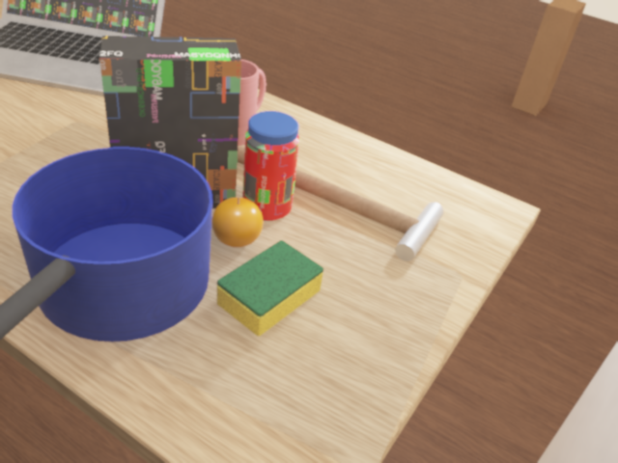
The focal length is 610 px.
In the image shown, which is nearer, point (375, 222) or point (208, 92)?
point (208, 92)

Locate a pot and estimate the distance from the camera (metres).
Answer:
(112, 226), 0.774 metres

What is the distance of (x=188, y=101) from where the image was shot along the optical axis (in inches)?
28.32

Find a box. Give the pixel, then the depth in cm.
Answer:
(176, 101), 71.6 cm

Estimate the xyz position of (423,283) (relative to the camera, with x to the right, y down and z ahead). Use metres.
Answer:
(0.143, 0.064, 0.762)

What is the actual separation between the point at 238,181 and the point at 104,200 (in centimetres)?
20.4

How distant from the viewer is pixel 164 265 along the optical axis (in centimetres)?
59.8

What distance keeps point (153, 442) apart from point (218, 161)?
1.182 ft

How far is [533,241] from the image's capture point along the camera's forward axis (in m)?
2.35

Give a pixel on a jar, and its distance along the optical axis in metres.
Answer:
(270,163), 0.756 metres

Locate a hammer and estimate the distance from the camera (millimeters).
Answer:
(373,210), 832 millimeters

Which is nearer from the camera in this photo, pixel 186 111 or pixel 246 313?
pixel 246 313

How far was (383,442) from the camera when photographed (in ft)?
1.92

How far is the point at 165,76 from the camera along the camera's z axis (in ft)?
2.27

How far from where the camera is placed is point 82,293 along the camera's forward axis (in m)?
0.59

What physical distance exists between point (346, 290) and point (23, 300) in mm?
363

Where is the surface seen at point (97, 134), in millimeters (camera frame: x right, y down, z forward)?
(-325, -149, 939)

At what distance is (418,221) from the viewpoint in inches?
32.14

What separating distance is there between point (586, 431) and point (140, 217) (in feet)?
2.15

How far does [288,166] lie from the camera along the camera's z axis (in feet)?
2.52

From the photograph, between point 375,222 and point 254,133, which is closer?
point 254,133
